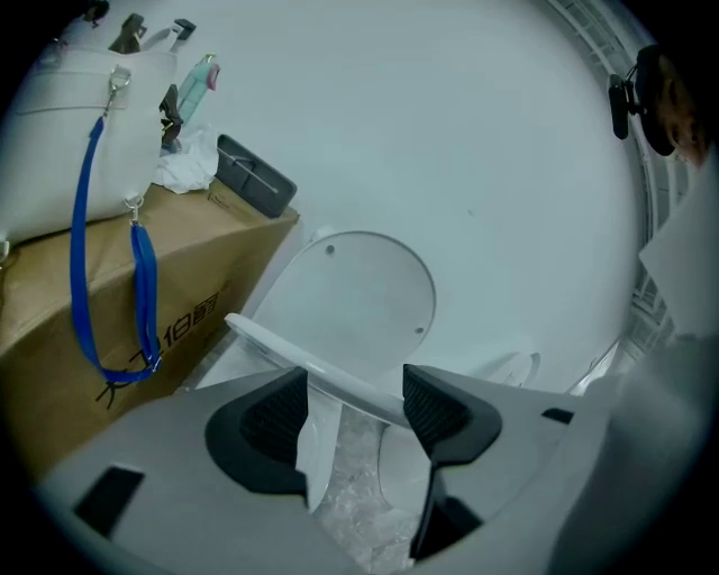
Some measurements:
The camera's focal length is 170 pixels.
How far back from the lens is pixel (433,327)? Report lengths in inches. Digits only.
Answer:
25.7
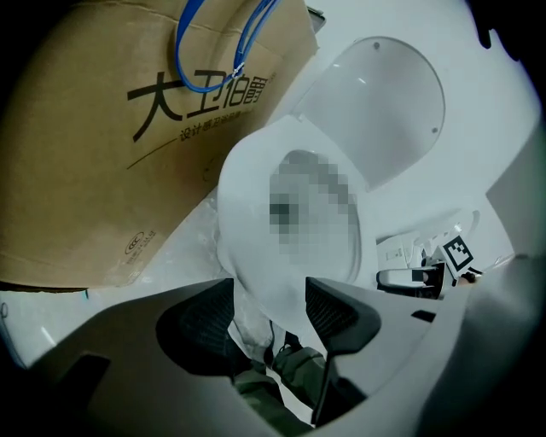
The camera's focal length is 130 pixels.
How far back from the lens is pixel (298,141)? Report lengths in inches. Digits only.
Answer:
9.7
